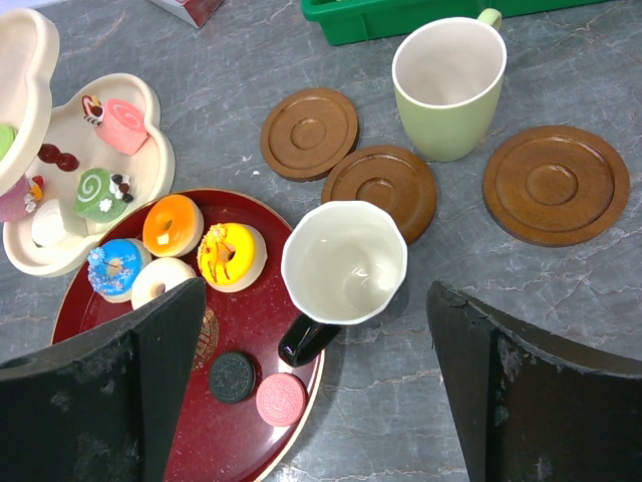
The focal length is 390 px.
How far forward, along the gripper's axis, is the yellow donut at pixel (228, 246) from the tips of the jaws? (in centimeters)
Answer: Roughly 15.6 cm.
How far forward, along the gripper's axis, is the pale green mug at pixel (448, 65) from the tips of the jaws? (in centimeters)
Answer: Roughly 24.5 cm.
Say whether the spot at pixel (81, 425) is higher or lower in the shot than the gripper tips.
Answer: The spot at pixel (81, 425) is lower in the shot.
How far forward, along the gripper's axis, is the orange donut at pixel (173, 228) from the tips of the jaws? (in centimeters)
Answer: Roughly 18.4 cm.
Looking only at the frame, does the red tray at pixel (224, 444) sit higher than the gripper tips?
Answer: No.
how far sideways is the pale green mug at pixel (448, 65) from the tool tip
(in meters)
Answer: Roughly 0.116 m right for the pale green mug at pixel (448, 65).
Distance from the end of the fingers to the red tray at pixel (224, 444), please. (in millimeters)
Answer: Approximately 270 mm.
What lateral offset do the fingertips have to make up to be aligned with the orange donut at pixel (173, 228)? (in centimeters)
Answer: From here, 14.4 cm left.
